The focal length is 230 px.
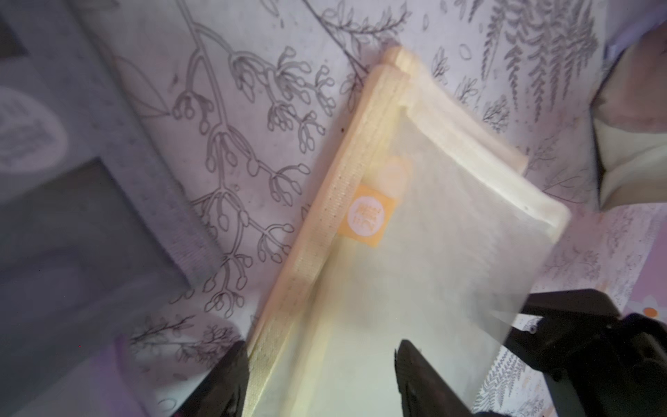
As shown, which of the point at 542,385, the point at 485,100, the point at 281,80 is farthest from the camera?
the point at 542,385

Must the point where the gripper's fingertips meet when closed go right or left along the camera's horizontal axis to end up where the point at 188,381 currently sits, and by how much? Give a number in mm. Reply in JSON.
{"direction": "left", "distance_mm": 52}

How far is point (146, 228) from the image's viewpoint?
0.071 meters

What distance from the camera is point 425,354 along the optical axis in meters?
0.153

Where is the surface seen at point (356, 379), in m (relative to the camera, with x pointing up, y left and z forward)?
(-0.087, -0.018, 0.133)

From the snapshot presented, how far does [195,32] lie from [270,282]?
0.268ft

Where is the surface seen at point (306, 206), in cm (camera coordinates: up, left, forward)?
(0.4, 0.8, 9.5)

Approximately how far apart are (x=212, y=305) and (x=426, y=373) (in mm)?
77

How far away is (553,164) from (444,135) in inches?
5.62

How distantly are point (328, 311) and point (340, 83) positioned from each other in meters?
0.093

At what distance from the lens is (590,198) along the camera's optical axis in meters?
0.241

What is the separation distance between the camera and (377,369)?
0.454 feet

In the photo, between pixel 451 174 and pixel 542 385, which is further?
pixel 542 385

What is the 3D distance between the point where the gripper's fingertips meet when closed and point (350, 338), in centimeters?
3.2

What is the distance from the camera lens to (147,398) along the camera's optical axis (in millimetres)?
83

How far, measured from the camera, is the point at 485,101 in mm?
132

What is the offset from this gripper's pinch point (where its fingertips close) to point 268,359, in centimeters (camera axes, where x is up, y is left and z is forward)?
(-0.8, 2.5, 0.6)

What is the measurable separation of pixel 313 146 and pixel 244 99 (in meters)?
0.028

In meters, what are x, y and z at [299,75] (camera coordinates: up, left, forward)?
(0.047, 0.009, 0.083)

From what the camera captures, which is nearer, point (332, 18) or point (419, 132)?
point (332, 18)

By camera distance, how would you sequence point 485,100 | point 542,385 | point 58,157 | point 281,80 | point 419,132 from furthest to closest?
point 542,385 → point 485,100 → point 419,132 → point 281,80 → point 58,157

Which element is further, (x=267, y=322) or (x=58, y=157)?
(x=267, y=322)

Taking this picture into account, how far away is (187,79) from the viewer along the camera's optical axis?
0.069 m

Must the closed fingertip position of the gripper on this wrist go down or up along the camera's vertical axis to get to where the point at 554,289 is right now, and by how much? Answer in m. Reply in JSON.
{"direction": "down", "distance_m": 0.024}

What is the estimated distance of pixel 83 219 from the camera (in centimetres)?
6.3

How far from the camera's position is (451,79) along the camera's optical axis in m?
0.116
